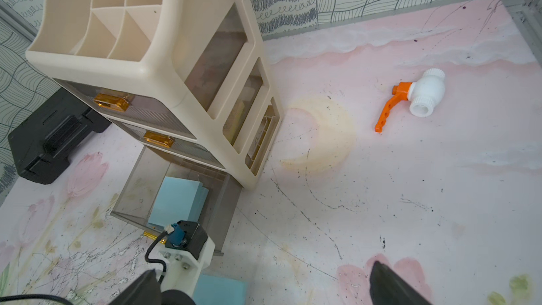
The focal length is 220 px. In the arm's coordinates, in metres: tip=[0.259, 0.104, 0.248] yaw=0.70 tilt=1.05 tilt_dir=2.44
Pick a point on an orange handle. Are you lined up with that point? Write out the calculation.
Orange handle: pixel (402, 91)
Spot straight below the gripper: (311, 296)
Offset right in the picture ≈ 0.173 m
Offset up in the picture ≈ 0.262 m
Picture right, in the arm's axes = (cos(yaw), sin(yaw)) = (cos(0.70), sin(0.70)) = (0.765, 0.644)
Picture up, in the arm's axes = (-sin(yaw), cos(yaw)) = (-0.644, 0.765)
Move = offset right × picture right + offset up × picture up = 0.173 × (0.765, 0.644) + 0.262 × (-0.644, 0.765) = (-0.036, 0.312) m
Goal = tip + move = (0.259, 0.104) + (-0.036, 0.312) = (0.223, 0.416) m
Distance to move = √((-0.036)² + 0.312²) = 0.314 m
Lined up (within 0.02 m)? 0.314 ≥ 0.02, so no
